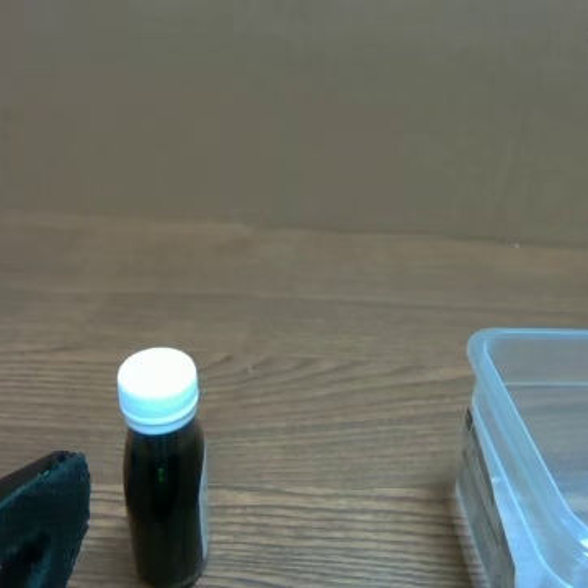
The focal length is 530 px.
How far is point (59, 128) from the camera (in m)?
0.536
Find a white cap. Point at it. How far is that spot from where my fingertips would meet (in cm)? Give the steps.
Where the fingertips would meet: at (335, 483), depth ≈ 9.5 cm
White cap: at (159, 391), depth ≈ 19.5 cm
Ahead = object depth - fingertip depth = 19.5 - 9.5 = 10.0 cm
Right of the fingertips ≈ -6.6 cm
Down from the fingertips ≈ 0.1 cm
Straight-line distance = sqrt(ahead^2 + right^2 + down^2) = sqrt(10.0^2 + (-6.6)^2 + 0.1^2) = 12.0 cm
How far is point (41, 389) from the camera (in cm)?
34.7
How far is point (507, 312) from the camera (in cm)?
49.0
